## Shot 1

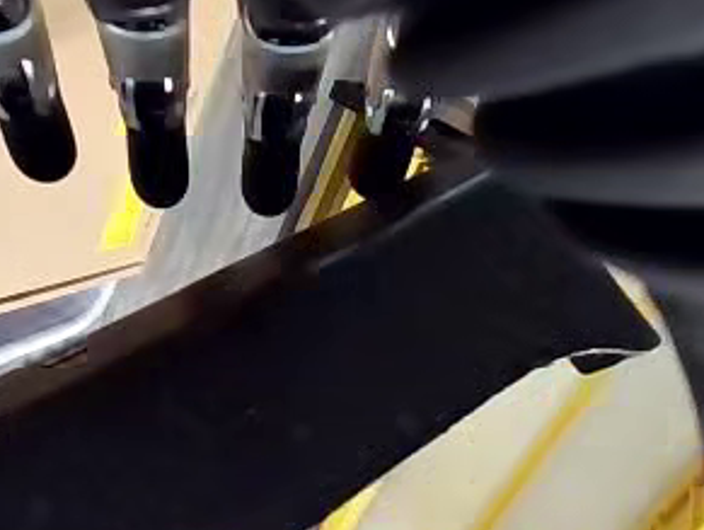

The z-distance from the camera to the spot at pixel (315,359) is 15.6cm.
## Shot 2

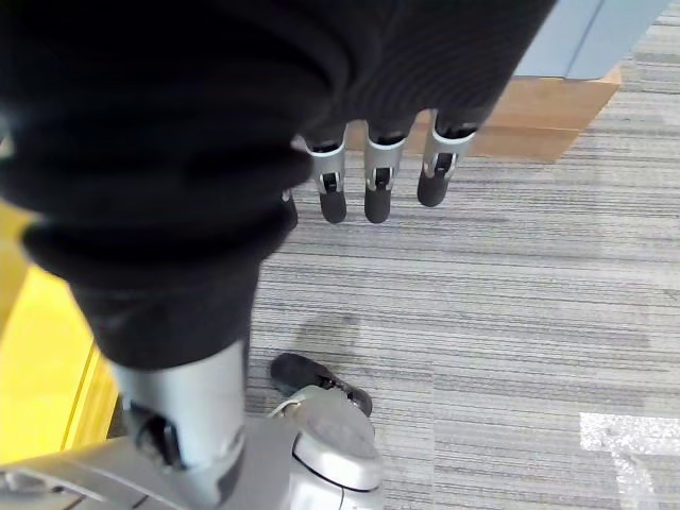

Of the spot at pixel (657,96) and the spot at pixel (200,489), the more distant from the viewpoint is the spot at pixel (657,96).
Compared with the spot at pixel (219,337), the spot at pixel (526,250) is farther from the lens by 54.6cm.
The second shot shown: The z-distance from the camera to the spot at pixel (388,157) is 14.2cm.
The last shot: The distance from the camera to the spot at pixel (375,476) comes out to 24.2cm.
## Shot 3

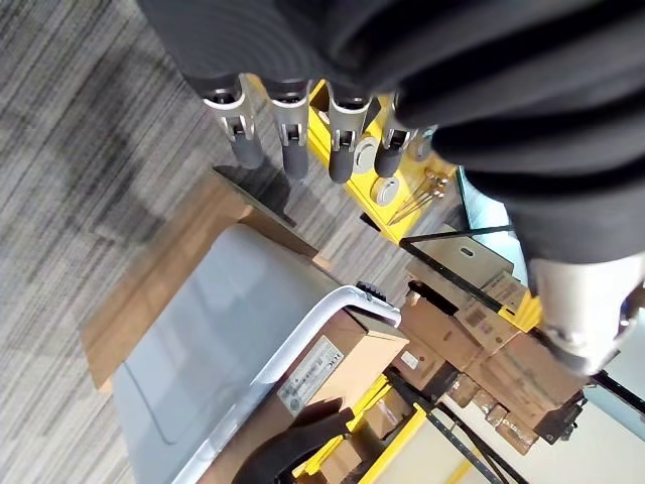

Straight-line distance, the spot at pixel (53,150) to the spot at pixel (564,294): 70.4cm.
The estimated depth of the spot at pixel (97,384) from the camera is 67.2cm.
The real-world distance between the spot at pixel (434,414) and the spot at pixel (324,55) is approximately 217.3cm.
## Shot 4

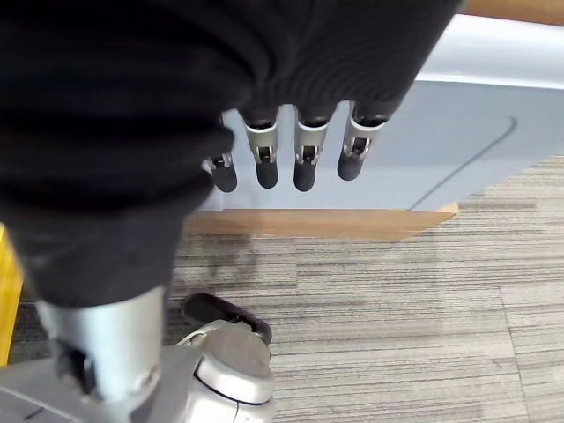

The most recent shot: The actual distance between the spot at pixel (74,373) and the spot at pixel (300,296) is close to 50.9cm.
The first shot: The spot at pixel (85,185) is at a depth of 42.9cm.
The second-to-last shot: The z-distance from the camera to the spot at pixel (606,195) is 7.6cm.
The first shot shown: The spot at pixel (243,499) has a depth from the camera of 13.7cm.
